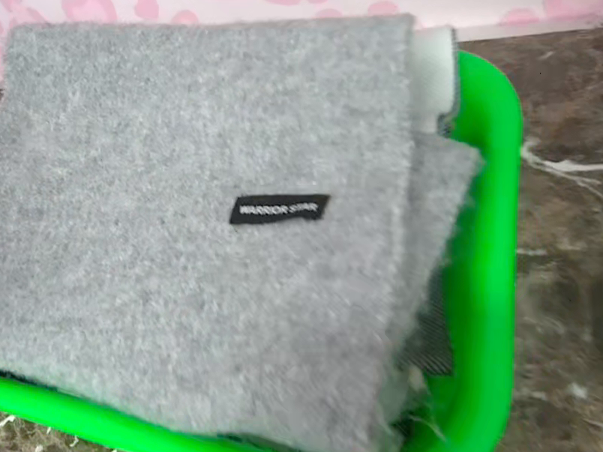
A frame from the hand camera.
Looking at the point at column 443, row 220 and the point at column 562, row 103, the one further back is the point at column 562, row 103.
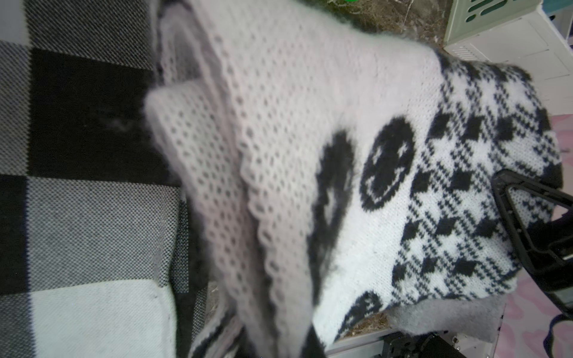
Looking at the point at column 295, row 328 and the point at column 491, row 224, the one further back is the point at column 491, row 224.
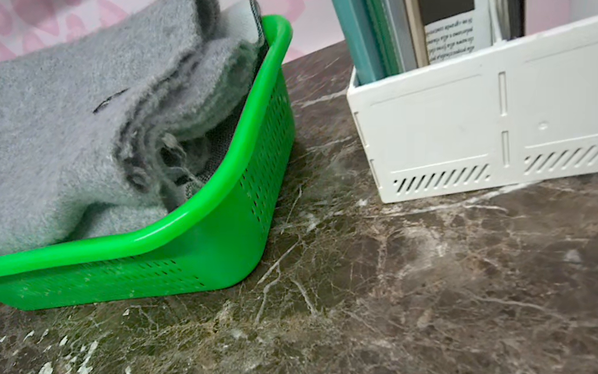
Looking at the point at column 280, row 340 and the point at column 271, row 36, the one further back is the point at column 271, row 36.
